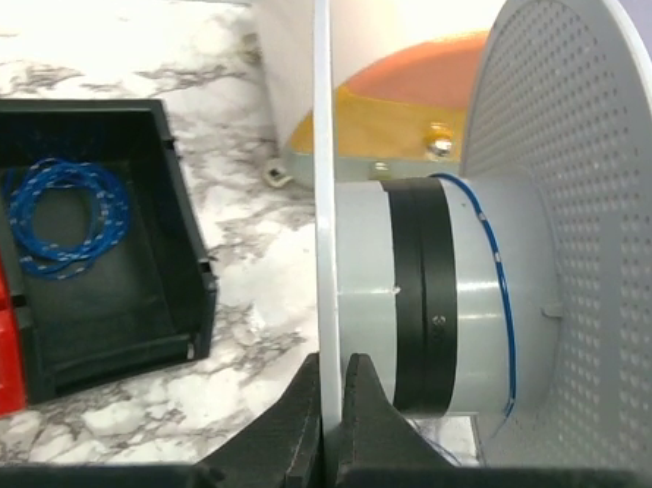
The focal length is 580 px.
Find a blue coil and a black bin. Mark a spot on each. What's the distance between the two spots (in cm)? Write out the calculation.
Blue coil: at (47, 260), depth ≈ 39.9 cm
Black bin: at (132, 315), depth ≈ 42.4 cm
Difference across the image ≈ 6.4 cm
Depth difference = 42.4 - 39.9 = 2.5 cm
Straight-line distance = sqrt(difference across the image^2 + depth difference^2) = sqrt(6.4^2 + 2.5^2) = 6.9 cm
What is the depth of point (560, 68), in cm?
14.8
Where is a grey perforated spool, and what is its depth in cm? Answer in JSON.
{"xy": [569, 113], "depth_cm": 14.4}
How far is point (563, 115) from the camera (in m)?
0.147
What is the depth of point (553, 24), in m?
0.151
